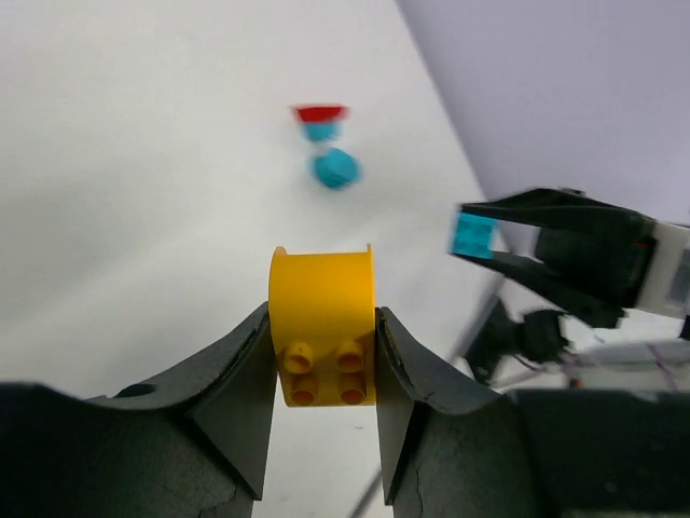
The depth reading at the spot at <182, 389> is 0.075 meters.
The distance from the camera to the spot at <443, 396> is 0.071 meters.
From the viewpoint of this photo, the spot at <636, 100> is 0.729 meters away.
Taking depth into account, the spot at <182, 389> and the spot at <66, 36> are 0.428 meters apart.
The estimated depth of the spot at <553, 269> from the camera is 0.343 meters.
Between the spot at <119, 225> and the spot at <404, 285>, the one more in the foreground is the spot at <119, 225>.
